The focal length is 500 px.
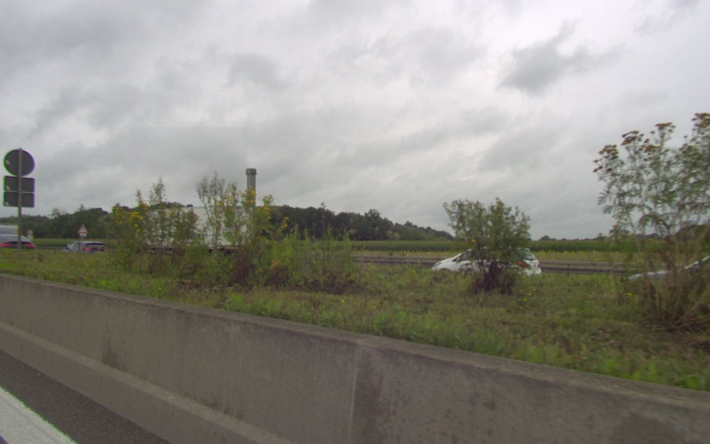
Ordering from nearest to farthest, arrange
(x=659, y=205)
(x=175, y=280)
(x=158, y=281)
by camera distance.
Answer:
(x=659, y=205) → (x=158, y=281) → (x=175, y=280)

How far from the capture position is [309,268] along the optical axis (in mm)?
5875

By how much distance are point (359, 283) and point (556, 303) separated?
205cm

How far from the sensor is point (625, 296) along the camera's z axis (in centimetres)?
400

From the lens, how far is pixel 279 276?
6.46 meters

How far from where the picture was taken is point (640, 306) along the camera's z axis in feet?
11.4

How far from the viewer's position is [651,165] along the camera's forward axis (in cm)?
356

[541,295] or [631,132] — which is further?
[541,295]

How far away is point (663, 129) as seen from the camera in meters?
3.62

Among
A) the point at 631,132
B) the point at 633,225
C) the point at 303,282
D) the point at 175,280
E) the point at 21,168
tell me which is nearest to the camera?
the point at 631,132

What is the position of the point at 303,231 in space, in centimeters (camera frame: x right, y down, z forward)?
(-65, 11, 647)

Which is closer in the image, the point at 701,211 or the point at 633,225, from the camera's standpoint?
the point at 701,211

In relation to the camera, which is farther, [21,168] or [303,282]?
[21,168]

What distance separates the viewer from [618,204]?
357 centimetres

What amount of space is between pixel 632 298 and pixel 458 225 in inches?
65.6

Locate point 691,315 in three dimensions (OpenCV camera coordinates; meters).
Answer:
(2.12, 0.57, 3.08)

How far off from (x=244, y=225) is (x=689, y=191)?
5.09 metres

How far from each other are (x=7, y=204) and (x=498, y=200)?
14.7 m

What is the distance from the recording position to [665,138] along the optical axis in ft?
11.0

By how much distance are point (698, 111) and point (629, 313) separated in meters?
1.41

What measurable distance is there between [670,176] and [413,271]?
2.63 m

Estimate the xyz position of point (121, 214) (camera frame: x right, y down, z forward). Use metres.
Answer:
(-3.59, -0.11, 7.90)

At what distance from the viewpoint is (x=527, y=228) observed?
442 centimetres
